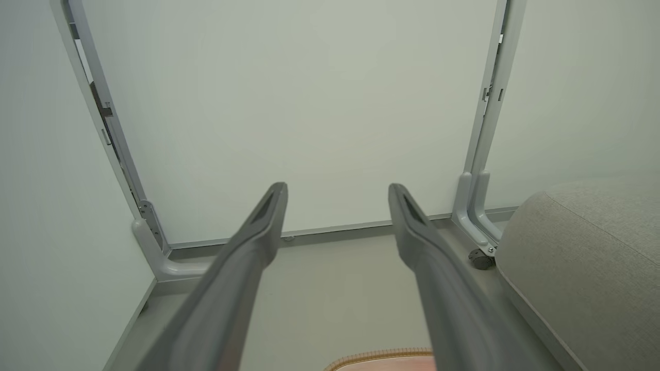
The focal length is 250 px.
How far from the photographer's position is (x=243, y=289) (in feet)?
0.22

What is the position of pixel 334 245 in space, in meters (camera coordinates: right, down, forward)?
(0.014, 0.223, 0.852)

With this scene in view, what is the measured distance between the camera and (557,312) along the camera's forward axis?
447 mm

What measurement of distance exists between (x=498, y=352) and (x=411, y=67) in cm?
70.0

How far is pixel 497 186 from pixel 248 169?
0.82 metres

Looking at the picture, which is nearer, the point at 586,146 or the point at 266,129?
the point at 266,129

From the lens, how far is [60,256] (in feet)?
1.24

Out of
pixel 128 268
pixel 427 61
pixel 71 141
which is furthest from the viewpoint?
pixel 427 61

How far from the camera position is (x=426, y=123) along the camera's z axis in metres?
0.72

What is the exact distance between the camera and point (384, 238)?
2.867 ft

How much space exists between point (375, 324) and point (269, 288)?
0.978 feet

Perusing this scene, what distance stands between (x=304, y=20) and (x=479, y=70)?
48.5cm

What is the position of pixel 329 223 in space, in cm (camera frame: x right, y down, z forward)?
(-0.1, 14.4, 81.1)

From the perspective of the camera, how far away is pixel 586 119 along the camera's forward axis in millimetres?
794

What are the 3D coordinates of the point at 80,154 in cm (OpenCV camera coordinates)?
(-44.7, -4.3, 43.0)

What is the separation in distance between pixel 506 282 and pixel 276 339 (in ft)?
1.81

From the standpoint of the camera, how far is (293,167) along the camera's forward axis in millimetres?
709

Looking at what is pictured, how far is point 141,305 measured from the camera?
56.4 centimetres

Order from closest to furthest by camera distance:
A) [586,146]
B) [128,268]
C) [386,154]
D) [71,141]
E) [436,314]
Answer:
[436,314] < [71,141] < [128,268] < [386,154] < [586,146]

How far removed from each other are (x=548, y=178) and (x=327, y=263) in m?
0.84

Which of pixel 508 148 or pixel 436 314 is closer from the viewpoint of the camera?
pixel 436 314

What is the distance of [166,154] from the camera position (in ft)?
2.08

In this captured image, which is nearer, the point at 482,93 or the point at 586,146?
the point at 482,93
